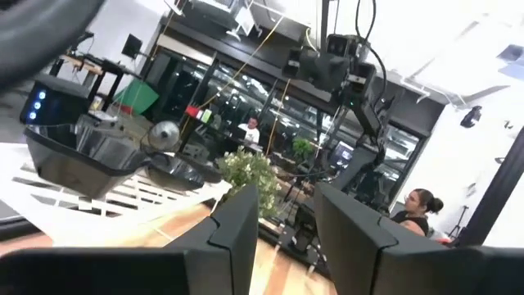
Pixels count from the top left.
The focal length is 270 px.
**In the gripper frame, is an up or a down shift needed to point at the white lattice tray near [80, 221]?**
down

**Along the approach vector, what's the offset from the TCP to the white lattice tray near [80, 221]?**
approximately 9 cm

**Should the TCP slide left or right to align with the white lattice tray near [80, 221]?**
left

